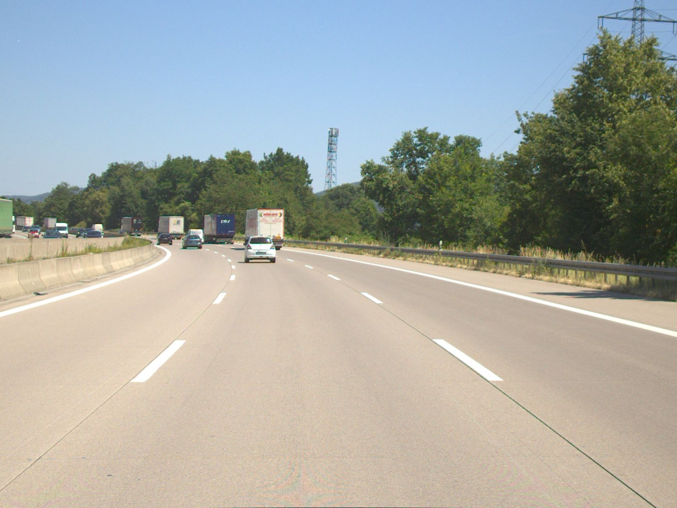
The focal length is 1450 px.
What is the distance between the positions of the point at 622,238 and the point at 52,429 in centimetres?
5160

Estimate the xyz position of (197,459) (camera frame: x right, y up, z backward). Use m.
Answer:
(-0.97, -1.40, -9.93)

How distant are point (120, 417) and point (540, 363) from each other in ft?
22.1

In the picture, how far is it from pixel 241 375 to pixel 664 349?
257 inches

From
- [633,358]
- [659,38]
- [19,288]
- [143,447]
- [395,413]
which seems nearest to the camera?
[143,447]

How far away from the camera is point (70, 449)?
10.3 metres

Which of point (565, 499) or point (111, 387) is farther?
point (111, 387)

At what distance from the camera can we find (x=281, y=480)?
9.15 m

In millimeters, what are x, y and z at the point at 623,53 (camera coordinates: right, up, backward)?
(12337, 8604, -62757)

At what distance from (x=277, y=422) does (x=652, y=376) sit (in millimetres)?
5576

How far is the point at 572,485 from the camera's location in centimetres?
902

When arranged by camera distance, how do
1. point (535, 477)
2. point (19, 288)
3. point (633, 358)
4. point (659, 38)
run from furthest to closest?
point (659, 38) > point (19, 288) > point (633, 358) > point (535, 477)

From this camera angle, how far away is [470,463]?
9.81 m

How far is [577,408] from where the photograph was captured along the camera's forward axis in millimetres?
12947

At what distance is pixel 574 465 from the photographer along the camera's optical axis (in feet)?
32.1

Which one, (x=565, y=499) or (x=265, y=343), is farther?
(x=265, y=343)

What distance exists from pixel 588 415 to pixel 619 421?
33 cm

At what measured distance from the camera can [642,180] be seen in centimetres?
6060

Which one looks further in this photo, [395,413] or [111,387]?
[111,387]

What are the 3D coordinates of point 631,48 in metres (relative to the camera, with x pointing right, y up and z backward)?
(12.83, 8.93, -63.58)

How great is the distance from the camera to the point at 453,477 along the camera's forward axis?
30.4 feet

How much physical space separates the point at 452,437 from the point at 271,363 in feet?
21.7

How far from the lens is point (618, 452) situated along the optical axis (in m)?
10.3
